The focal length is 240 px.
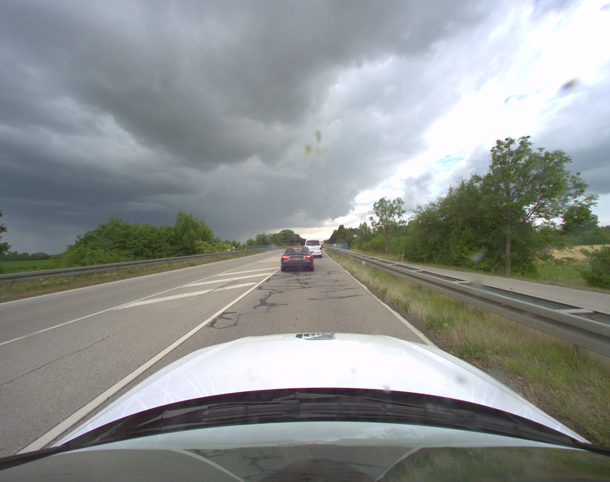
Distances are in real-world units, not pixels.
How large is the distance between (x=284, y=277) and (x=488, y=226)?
10.1m

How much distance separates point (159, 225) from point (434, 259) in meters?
26.1

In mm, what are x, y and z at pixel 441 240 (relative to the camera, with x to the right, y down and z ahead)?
(9610, -22, 16598)

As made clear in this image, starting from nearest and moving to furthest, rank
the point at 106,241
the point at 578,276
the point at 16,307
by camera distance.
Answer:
the point at 16,307
the point at 578,276
the point at 106,241

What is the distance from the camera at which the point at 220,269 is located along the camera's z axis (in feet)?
51.9

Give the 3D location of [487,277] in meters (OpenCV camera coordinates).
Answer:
(7.45, 1.46, 9.57)

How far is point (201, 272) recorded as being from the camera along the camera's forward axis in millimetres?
14077

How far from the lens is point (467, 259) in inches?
514

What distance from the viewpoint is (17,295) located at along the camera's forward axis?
7.73m

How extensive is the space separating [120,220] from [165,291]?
859 inches

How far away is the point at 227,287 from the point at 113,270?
718cm

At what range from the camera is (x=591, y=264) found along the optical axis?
7.30m

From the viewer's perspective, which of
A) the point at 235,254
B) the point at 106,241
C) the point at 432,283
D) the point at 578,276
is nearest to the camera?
the point at 432,283

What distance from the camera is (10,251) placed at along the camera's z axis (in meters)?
15.7

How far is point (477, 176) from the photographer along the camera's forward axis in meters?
10.8

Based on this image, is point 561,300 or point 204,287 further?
point 204,287

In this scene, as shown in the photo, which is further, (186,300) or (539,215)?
(539,215)

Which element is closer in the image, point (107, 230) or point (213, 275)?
point (213, 275)

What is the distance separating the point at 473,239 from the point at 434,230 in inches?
95.1

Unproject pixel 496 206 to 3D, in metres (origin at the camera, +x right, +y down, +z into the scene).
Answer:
(8.57, -1.54, 10.45)

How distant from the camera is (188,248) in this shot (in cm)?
2516

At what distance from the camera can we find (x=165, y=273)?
1406 centimetres

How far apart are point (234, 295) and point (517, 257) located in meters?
13.1
